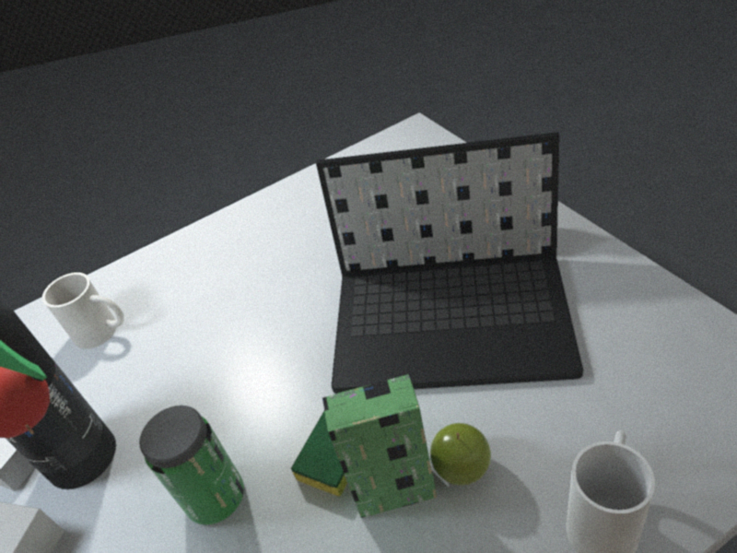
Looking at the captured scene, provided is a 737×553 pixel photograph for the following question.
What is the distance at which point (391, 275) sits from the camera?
3.066 feet

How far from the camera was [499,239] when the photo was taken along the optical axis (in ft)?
2.94

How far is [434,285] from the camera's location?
908 millimetres

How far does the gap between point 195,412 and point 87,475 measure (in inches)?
8.66

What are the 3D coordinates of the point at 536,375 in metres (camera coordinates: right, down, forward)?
(0.200, 0.118, 0.775)

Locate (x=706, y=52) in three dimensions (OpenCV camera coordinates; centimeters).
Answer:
(128.9, -85.7, 249.1)

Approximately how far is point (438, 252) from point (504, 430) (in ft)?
0.91

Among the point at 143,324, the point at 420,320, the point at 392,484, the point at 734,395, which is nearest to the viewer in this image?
the point at 392,484

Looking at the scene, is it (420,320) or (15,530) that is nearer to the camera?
(15,530)

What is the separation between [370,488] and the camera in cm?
65.9

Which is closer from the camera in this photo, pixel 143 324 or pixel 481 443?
pixel 481 443

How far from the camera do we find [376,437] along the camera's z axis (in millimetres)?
599

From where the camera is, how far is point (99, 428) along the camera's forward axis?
2.563 ft

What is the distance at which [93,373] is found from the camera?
0.91 meters

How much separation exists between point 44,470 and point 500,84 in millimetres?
2251

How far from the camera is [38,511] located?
705 millimetres

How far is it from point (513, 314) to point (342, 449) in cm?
34.1

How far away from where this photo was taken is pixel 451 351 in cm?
82.0

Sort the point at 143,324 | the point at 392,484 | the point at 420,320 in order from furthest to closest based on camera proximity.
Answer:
the point at 143,324, the point at 420,320, the point at 392,484

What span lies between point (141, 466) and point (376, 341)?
0.33m

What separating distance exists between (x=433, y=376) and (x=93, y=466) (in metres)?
0.42

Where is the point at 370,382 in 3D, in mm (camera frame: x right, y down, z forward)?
(3, 131, 808)

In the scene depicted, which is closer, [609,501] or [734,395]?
[609,501]
